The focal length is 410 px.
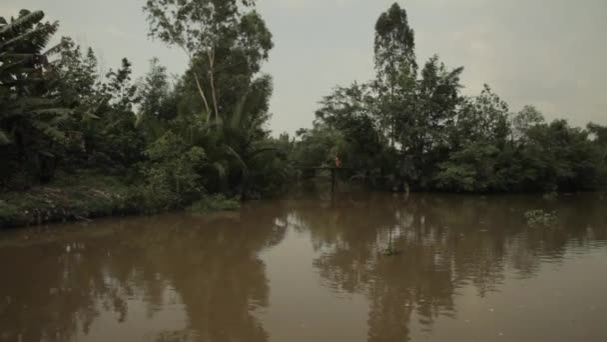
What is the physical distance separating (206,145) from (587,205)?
16139mm

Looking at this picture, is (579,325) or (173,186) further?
(173,186)

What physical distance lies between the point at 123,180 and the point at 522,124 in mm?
20705

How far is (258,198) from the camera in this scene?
17.8m

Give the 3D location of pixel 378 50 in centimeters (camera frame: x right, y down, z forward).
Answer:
(468, -747, 2539)

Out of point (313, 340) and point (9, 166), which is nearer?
point (313, 340)

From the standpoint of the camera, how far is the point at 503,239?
380 inches

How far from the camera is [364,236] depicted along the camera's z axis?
10094mm

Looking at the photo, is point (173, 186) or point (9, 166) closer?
point (9, 166)

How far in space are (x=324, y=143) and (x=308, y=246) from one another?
68.2ft

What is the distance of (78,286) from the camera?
19.6 feet

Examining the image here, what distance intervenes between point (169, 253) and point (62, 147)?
252 inches

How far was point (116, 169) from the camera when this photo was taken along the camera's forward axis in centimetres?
1354

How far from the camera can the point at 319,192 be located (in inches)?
942

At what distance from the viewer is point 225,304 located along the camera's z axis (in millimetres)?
5258

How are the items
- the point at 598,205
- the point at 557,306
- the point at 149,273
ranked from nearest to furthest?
the point at 557,306
the point at 149,273
the point at 598,205

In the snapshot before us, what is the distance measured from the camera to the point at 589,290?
19.2 feet

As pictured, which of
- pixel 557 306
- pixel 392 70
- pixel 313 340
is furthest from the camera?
pixel 392 70

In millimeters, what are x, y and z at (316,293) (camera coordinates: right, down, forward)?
(189, 1713, 5727)

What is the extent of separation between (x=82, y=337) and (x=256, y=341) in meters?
1.82

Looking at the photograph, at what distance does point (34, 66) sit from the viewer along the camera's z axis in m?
11.9

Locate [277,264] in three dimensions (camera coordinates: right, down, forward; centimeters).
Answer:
(-48, 168, 734)

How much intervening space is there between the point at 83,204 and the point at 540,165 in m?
21.2
